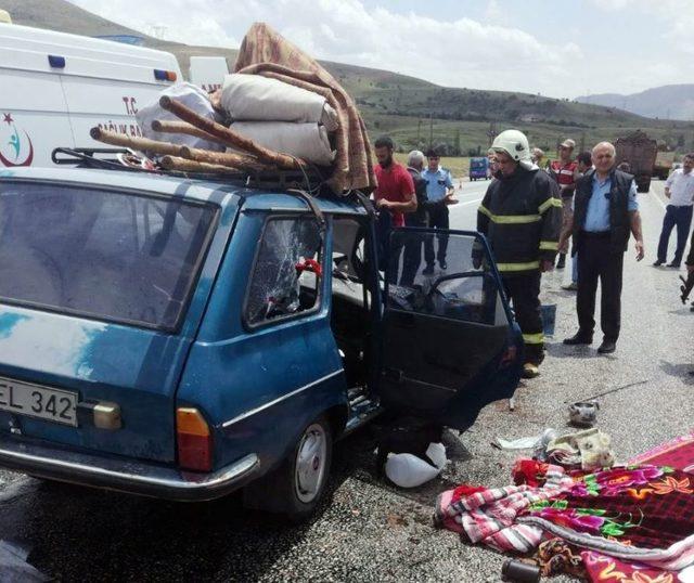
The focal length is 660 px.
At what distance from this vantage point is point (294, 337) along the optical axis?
2.97 m

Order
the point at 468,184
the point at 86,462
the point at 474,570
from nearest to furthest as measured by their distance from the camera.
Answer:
the point at 86,462, the point at 474,570, the point at 468,184

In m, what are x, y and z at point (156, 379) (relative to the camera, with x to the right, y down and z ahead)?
(-0.69, 0.32, 2.41)

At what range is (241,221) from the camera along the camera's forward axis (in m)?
2.76

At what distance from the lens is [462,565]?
9.80ft

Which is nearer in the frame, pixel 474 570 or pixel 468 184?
pixel 474 570

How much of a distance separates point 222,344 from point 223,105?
163cm

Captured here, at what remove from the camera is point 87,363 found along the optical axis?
96.7 inches

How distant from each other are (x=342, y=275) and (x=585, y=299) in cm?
328

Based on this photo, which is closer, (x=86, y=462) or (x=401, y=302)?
(x=86, y=462)

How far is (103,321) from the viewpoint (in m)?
2.56

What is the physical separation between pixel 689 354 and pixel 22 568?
613 cm

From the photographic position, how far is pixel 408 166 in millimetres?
10227

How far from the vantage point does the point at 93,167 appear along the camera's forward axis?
347cm

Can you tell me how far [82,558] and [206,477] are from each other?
87 centimetres

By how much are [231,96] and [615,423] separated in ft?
11.4

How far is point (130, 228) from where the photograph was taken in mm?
2762

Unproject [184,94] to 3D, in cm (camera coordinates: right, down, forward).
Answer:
(-90, -109, 368)

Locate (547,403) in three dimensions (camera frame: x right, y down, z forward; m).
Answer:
(1.57, 0.88, 5.20)

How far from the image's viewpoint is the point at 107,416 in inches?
95.2

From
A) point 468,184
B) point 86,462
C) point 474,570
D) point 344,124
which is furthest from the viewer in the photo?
point 468,184

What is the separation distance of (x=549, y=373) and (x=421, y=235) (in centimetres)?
250

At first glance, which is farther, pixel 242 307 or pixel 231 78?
pixel 231 78
